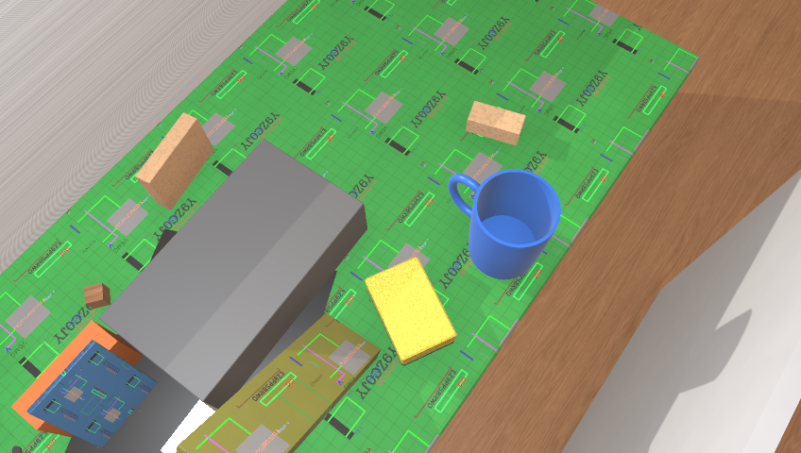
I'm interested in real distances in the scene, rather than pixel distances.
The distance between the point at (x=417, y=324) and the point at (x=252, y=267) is 18.2 cm.
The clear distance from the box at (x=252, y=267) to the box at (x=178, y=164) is 6.6 cm.
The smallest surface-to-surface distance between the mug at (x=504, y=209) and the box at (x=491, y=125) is 9.7 cm.
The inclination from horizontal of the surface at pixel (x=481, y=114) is 0°.
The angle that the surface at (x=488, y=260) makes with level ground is 88°.
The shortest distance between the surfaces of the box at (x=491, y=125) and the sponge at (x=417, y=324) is 19.4 cm.
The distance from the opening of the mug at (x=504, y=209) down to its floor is 10.1 cm.
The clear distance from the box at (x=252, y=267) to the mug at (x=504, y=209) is 9.7 cm.
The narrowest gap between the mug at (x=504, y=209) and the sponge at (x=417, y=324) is 5.9 cm.
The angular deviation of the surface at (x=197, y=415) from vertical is 90°.
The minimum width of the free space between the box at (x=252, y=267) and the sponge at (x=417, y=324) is 4.3 cm.
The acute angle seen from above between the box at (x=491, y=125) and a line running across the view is 20°.
